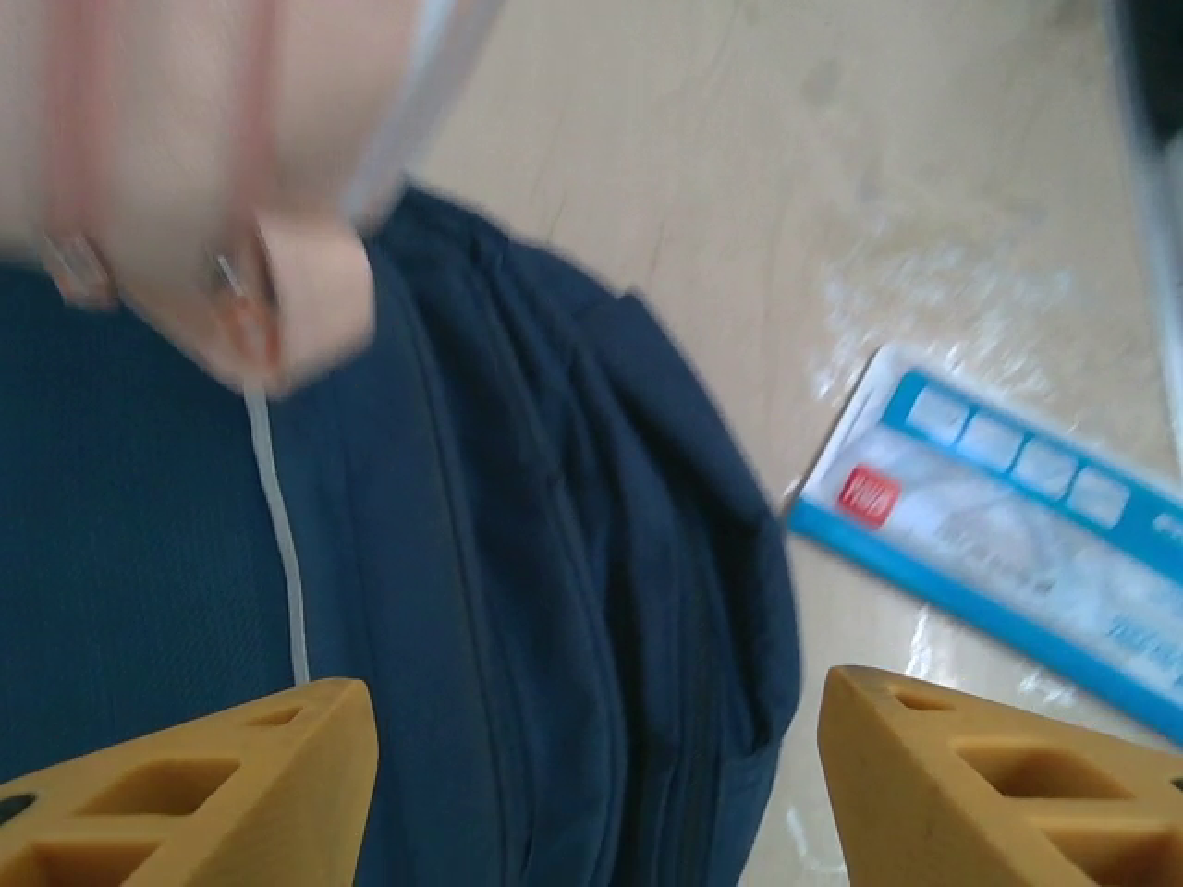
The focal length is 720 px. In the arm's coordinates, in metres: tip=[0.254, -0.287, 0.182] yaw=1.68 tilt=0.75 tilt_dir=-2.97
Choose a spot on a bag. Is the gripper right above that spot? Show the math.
Bag: pixel (527, 531)
Spot straight below the gripper: (614, 678)
Offset right in the image ≈ -0.023 m
Offset up in the image ≈ 0.039 m
Image right, in the arm's axes = (cos(yaw), sin(yaw)) = (cos(1.68), sin(1.68)) = (-0.109, 0.994)
Image up, in the arm's axes = (-sin(yaw), cos(yaw)) = (-0.994, -0.109)
Move = offset right · image right + offset up · image up = -0.023 · (-0.109, 0.994) + 0.039 · (-0.994, -0.109) = (-0.036, -0.027) m
Target = tip + move = (0.254, -0.287) + (-0.036, -0.027) = (0.218, -0.314) m
Length of the move = √((-0.036)² + (-0.027)²) = 0.045 m
Lined up (within 0.02 m)? 0.045 ≥ 0.02, so no
